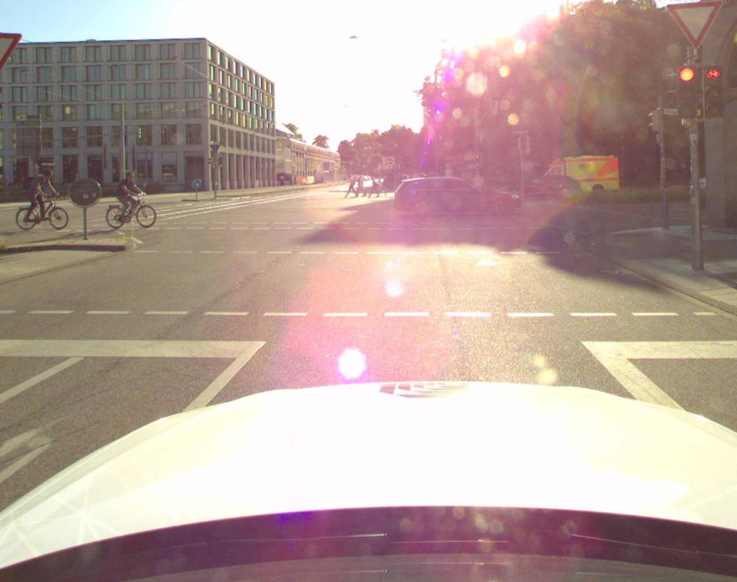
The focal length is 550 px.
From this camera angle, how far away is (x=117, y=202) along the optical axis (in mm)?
17981

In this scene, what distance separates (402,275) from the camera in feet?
29.1

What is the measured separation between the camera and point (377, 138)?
242 ft

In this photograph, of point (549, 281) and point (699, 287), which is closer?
point (699, 287)

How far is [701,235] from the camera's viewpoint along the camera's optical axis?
1157 centimetres

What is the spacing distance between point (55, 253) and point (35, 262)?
115 centimetres

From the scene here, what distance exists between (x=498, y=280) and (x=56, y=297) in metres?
6.04

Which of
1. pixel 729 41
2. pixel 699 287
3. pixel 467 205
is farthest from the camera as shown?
pixel 467 205

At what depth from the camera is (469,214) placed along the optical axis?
20463mm

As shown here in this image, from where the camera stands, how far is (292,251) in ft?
38.7

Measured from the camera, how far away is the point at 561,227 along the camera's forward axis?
51.4ft

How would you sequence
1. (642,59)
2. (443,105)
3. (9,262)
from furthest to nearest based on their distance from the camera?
(443,105) > (642,59) > (9,262)

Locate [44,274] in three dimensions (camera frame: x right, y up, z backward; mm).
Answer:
(-5150, 343, -9443)

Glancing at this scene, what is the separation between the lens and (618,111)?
39613 mm

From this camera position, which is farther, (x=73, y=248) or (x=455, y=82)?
(x=455, y=82)

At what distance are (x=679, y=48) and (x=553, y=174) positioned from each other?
1812 centimetres

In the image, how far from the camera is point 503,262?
9.87 meters

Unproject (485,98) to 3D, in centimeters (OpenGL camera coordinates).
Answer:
(942, 1514, -4148)

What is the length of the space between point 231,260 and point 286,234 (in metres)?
4.67

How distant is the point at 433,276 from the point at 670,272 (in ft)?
12.1

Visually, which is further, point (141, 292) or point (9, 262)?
point (9, 262)

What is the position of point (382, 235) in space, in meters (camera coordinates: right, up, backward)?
(0.42, 1.49, -14.71)

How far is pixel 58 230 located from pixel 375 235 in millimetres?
10811
